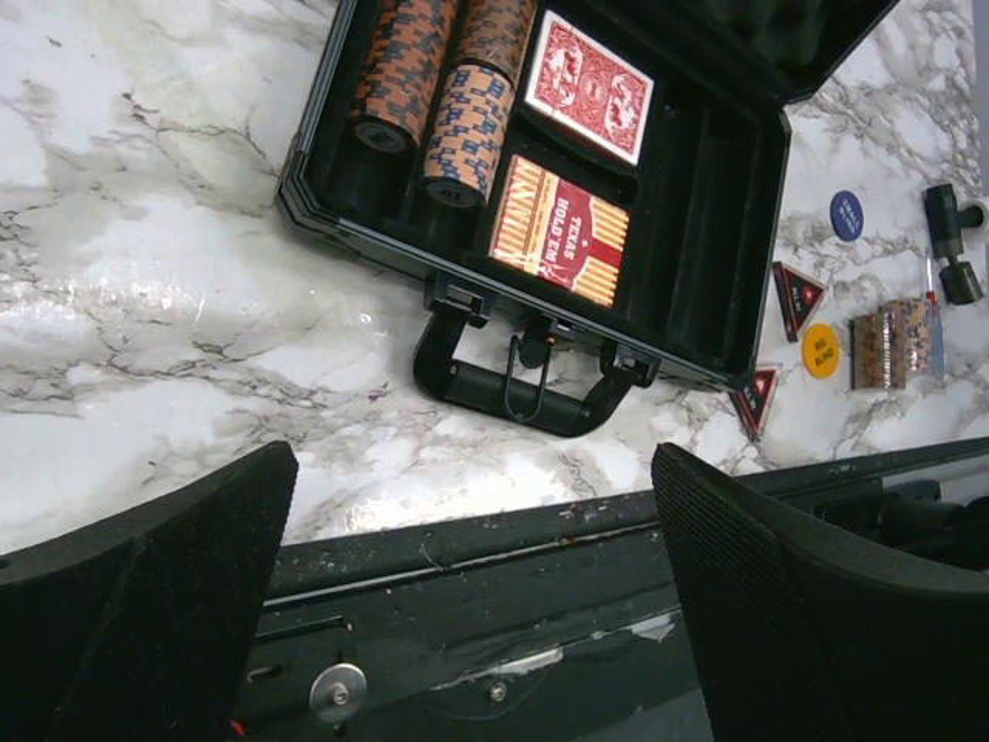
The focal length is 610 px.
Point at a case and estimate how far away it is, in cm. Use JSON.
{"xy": [727, 62], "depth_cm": 40.7}
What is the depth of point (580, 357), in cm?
40.2
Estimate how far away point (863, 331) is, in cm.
55.0
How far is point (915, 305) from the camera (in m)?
0.554
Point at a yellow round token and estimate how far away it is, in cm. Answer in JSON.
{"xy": [822, 351], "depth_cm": 53.4}
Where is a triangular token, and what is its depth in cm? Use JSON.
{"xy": [798, 292], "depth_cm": 51.4}
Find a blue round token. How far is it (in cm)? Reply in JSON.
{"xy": [846, 207], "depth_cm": 56.1}
